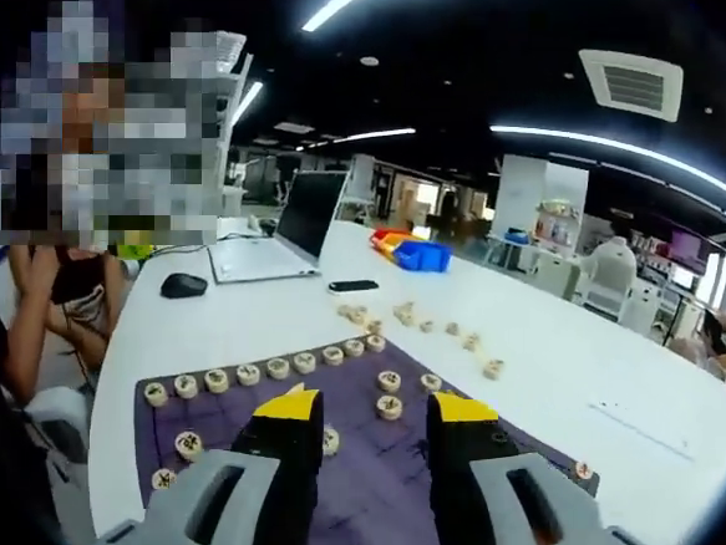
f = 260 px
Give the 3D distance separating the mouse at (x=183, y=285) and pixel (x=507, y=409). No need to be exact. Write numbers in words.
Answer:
Five hundred fifty-eight millimetres
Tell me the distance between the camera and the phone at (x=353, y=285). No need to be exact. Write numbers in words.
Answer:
Five hundred seventy-three millimetres
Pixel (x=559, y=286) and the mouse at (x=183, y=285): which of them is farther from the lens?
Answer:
Pixel (x=559, y=286)
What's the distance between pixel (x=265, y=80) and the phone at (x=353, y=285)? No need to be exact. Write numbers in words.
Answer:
Four thousand one hundred eighty-two millimetres
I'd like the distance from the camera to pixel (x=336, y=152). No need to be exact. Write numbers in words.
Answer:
Five thousand three hundred forty-six millimetres
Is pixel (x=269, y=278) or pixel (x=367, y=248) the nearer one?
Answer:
Pixel (x=269, y=278)
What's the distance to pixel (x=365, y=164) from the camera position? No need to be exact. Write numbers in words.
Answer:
Five thousand three hundred thirteen millimetres
